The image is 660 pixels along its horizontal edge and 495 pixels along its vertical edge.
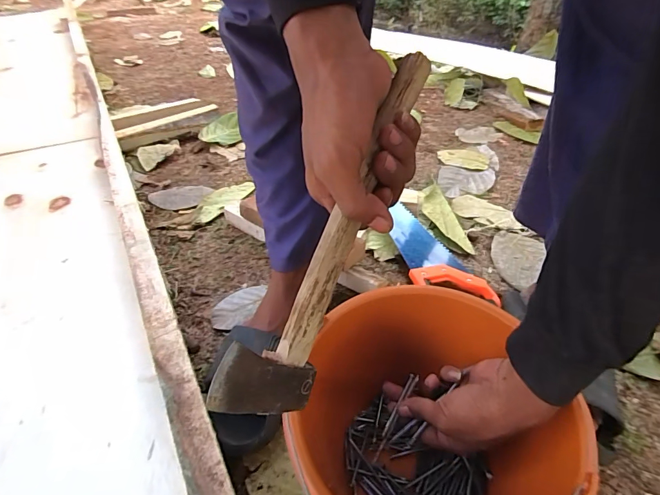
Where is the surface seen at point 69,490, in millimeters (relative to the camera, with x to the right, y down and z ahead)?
(-272, 254, 400)

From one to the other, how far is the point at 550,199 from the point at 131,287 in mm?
611

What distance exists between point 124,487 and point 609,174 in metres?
0.509

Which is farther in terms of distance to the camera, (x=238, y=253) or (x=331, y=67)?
(x=238, y=253)

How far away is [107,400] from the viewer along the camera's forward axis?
1.562 feet

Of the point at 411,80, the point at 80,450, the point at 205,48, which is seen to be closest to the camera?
the point at 411,80

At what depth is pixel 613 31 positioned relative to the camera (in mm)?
332

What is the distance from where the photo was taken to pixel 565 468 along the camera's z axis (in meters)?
0.297

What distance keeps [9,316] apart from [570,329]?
71.0cm

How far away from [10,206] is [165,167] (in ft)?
1.088

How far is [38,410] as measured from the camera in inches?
18.29

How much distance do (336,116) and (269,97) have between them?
19.1 centimetres

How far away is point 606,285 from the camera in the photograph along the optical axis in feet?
0.736

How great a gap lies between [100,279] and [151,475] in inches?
13.18

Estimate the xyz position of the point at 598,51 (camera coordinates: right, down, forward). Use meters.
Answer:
(0.245, -0.179, 0.350)

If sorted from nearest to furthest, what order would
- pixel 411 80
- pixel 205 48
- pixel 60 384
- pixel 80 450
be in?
pixel 411 80, pixel 80 450, pixel 60 384, pixel 205 48

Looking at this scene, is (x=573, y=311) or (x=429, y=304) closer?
(x=573, y=311)

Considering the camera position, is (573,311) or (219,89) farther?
(219,89)

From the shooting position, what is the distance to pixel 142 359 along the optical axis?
0.510m

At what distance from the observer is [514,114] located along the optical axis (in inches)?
46.60

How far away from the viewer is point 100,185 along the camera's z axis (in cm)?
81.6

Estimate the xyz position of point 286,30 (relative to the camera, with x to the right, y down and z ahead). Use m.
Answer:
(-0.028, -0.139, 0.245)

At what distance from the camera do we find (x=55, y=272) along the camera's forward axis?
0.639 m
